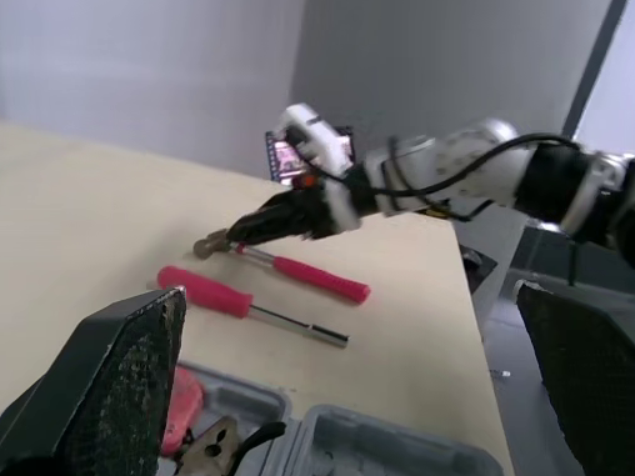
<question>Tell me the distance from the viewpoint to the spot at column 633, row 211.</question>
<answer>About 32.2 centimetres</answer>
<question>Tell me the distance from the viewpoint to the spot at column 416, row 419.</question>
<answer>About 33.5 centimetres</answer>
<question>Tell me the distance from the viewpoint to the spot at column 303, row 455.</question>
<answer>About 25.6 centimetres</answer>
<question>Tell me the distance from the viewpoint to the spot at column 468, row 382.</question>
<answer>About 37.8 centimetres</answer>
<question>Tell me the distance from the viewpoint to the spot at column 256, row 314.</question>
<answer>About 42.1 centimetres</answer>
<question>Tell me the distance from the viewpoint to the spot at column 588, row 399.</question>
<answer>About 7.7 centimetres</answer>
